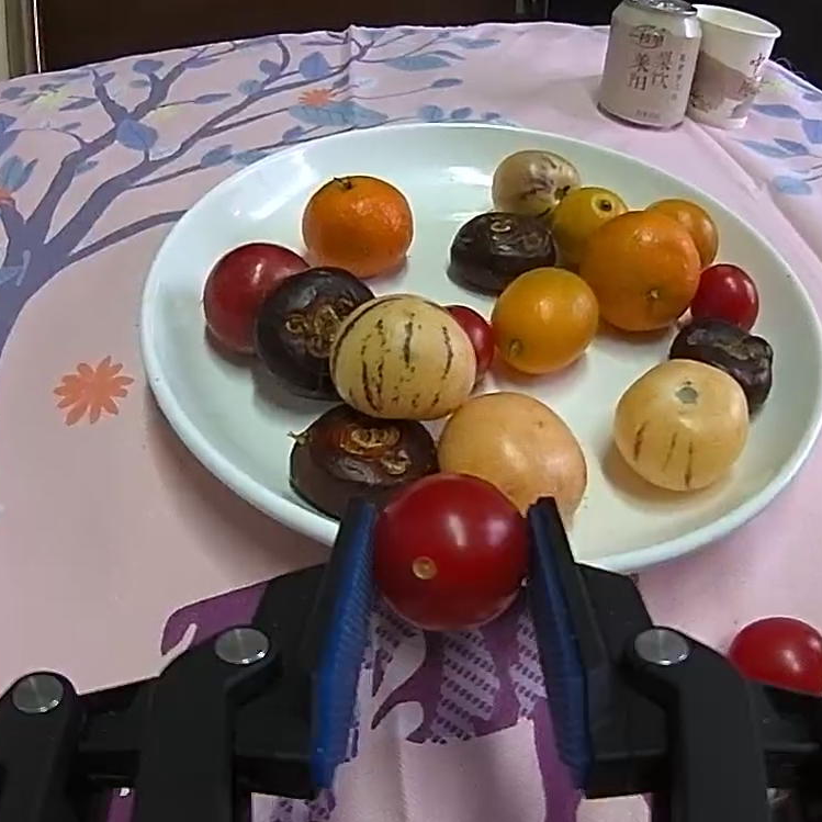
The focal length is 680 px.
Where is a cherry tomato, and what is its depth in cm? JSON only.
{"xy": [450, 551], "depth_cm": 10.9}
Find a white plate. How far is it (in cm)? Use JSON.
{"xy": [788, 466], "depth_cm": 18.0}
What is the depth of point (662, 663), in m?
0.074
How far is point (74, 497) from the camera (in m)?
0.199
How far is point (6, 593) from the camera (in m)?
0.169
